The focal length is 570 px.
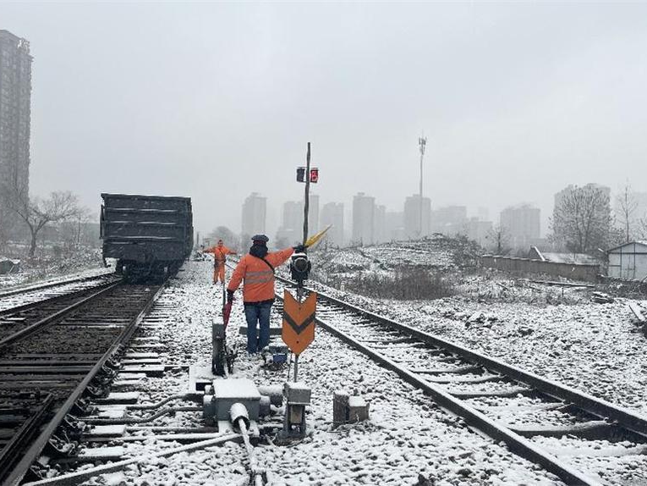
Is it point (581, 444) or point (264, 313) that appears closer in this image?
point (581, 444)

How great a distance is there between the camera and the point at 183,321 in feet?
37.5

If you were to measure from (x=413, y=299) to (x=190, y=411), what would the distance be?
14.4 meters

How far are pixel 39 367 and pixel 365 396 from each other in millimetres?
4062

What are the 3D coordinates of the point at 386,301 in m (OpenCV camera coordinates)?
(2.02, 1.89, 18.21)

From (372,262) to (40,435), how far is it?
115ft

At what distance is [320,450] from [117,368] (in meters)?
3.58

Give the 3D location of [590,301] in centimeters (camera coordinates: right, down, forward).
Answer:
(842, 185, 1769)

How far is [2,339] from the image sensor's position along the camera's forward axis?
339 inches

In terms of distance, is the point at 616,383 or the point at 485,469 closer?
the point at 485,469

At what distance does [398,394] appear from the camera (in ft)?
21.0

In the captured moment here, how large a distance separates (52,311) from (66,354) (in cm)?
542

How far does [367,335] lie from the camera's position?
1061 cm

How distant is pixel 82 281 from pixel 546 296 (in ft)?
58.5

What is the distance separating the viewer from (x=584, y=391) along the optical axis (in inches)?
273

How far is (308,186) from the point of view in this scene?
14.0 meters

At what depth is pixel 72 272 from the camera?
3203cm

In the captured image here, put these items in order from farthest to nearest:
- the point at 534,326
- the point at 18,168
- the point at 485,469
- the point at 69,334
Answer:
the point at 18,168 > the point at 534,326 > the point at 69,334 > the point at 485,469

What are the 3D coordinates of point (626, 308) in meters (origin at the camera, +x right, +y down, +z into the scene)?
(7.72, 1.67, 14.30)

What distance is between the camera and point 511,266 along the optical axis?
3604 centimetres

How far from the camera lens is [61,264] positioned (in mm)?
36250

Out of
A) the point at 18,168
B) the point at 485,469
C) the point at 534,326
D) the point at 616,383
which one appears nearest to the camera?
the point at 485,469

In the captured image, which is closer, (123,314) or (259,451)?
(259,451)
